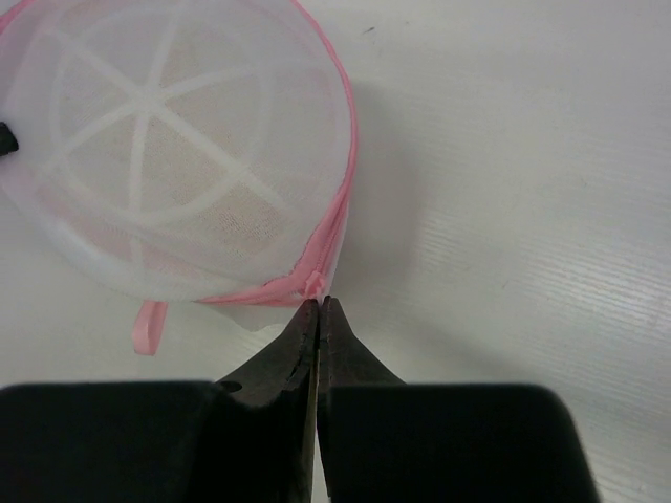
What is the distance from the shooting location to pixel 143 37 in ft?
0.528

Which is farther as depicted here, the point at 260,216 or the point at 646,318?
the point at 646,318

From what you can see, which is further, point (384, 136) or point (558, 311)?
point (384, 136)

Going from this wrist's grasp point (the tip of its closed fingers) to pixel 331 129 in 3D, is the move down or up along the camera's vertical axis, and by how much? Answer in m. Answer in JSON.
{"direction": "up", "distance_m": 0.069}

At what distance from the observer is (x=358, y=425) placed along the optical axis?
32 mm

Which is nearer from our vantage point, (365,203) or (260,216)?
(260,216)

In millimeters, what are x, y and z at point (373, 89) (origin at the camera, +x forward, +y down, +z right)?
(252, -101, 22)

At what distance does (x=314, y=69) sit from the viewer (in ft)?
0.551

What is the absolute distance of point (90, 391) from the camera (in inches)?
1.34

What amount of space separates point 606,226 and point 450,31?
13.9cm

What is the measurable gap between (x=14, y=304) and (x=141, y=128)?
0.278 metres

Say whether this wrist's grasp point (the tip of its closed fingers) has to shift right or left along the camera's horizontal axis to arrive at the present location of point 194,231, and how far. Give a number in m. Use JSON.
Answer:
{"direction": "left", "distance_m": 0.047}

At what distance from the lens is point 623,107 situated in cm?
20.9

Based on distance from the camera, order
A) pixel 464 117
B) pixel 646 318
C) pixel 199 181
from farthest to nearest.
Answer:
pixel 464 117
pixel 646 318
pixel 199 181

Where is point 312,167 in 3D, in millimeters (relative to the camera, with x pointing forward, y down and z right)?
(159, -33, -9)

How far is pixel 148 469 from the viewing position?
0.030 m

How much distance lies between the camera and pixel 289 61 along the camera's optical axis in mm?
166

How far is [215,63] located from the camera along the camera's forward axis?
160 millimetres

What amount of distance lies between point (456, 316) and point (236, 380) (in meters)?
0.172

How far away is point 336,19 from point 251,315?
19.8 centimetres

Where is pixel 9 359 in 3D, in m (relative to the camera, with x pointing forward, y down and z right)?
(0.332, 0.086, -0.266)

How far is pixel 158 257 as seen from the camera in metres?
0.152

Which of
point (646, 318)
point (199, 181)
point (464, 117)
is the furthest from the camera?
point (464, 117)

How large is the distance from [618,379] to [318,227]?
0.169m

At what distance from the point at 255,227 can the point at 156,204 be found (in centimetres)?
3.7

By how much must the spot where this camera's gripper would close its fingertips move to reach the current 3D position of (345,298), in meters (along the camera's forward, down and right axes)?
(0.099, 0.007, 0.010)

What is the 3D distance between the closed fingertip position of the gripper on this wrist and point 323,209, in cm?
3.7
